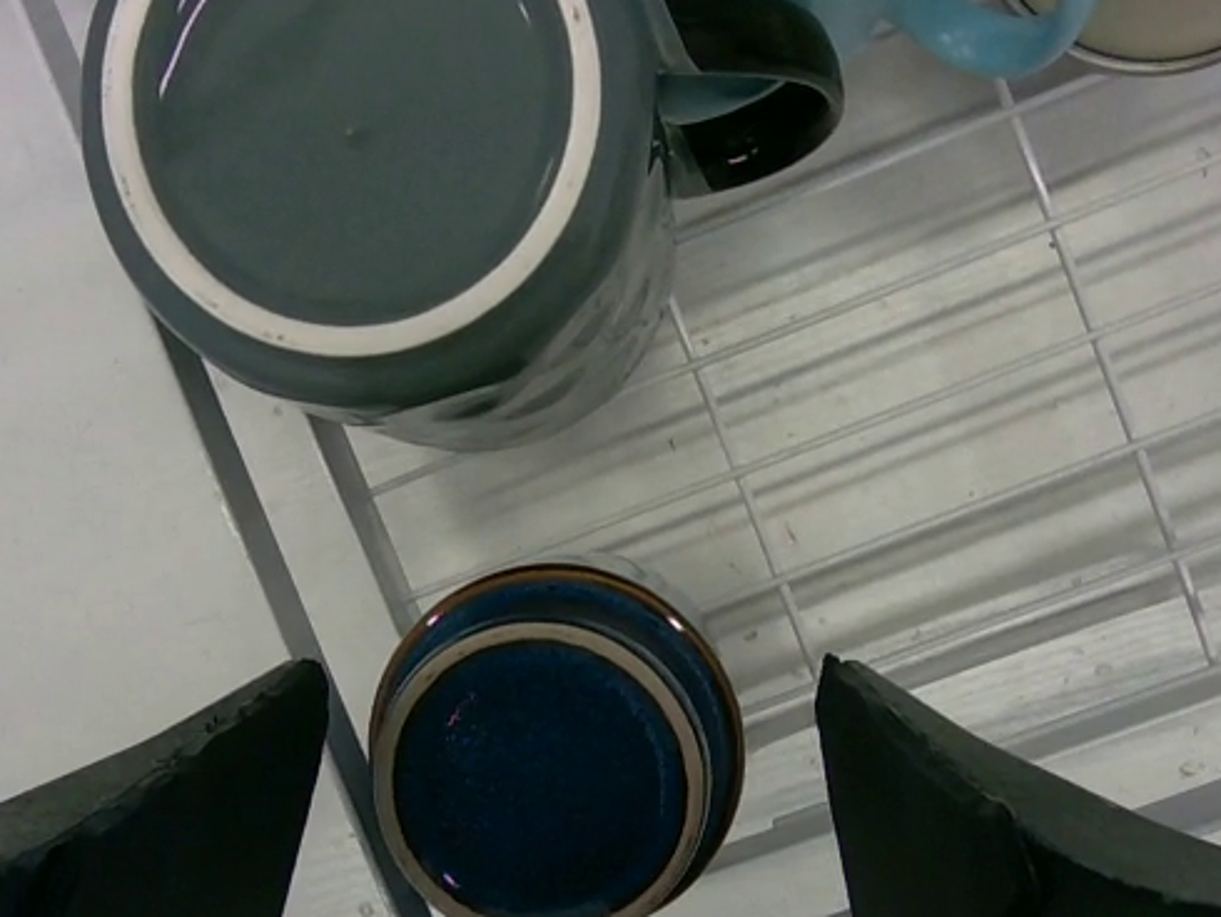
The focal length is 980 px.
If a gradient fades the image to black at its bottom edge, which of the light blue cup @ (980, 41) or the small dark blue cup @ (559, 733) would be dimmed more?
The small dark blue cup
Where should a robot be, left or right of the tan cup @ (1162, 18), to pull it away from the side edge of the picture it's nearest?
Left
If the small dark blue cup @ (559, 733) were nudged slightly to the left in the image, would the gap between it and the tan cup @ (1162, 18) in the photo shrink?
No
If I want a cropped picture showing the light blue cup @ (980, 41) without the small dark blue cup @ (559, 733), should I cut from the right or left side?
Left
